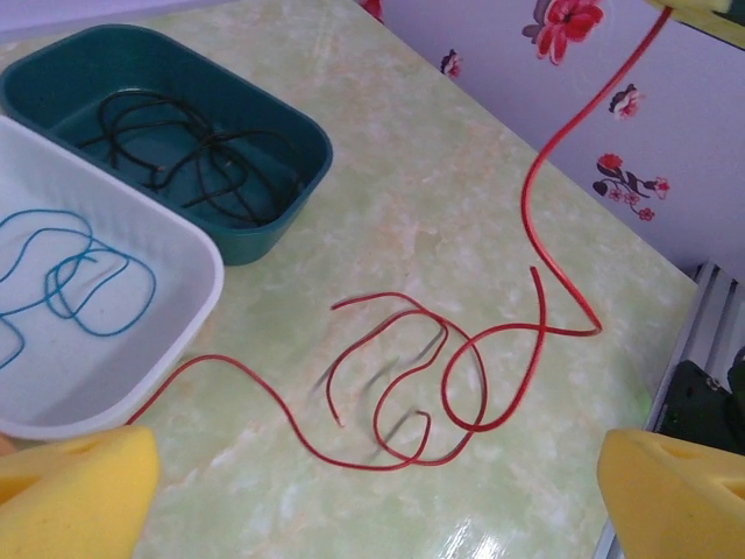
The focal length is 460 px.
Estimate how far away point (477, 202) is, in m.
0.547
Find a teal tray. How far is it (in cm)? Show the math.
Location: (52, 90)
Edges: (53, 44), (298, 211)
Apparent span = sqrt((298 - 53)^2 + (211 - 44)^2) = 297 px
Physical span ≈ 24.8 cm
Distance = focal length * physical span / apparent span = 460 * 24.8 / 297 = 38.4 cm
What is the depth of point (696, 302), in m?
0.581
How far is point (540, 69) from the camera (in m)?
0.657
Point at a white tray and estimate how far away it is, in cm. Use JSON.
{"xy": [76, 383], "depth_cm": 30.4}
